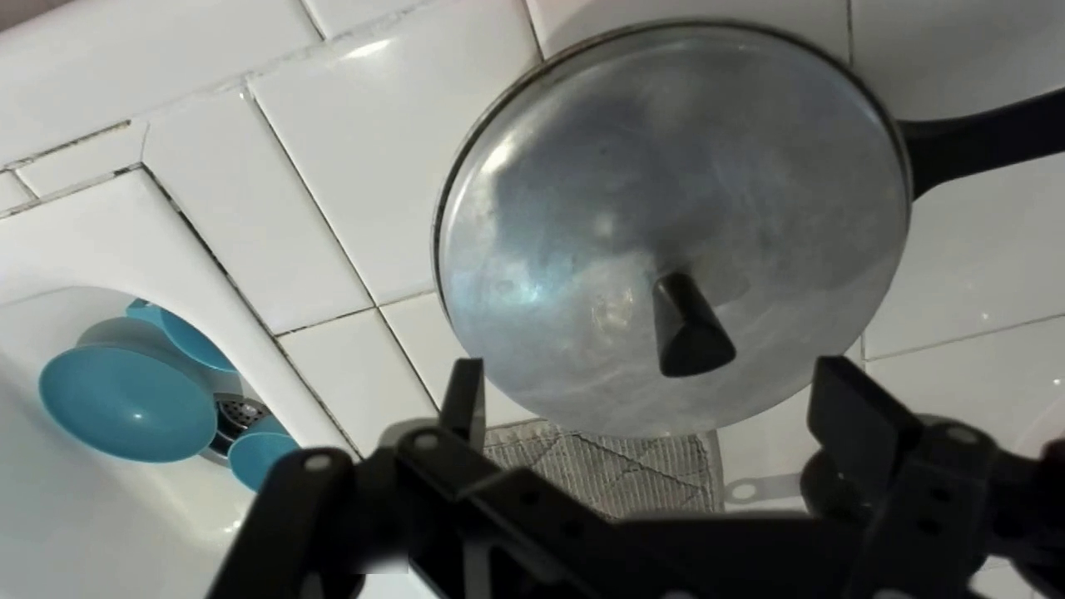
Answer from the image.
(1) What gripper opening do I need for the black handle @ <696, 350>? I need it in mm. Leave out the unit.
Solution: 17
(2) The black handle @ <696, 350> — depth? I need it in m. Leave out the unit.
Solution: 0.172
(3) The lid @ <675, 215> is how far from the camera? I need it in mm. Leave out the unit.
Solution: 187
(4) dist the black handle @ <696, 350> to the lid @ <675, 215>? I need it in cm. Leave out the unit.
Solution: 4.3
